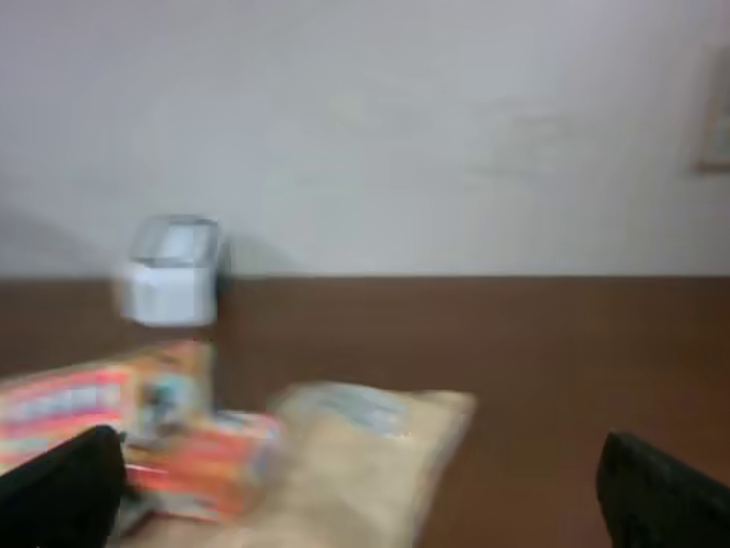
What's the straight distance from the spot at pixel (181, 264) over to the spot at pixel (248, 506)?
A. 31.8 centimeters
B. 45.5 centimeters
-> A
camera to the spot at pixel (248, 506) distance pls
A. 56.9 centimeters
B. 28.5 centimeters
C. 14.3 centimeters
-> B
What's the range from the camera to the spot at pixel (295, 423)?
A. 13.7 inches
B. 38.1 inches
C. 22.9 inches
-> A
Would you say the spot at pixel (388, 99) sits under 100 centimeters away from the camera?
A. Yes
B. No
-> A
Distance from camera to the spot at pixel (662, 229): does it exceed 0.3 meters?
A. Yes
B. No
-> A
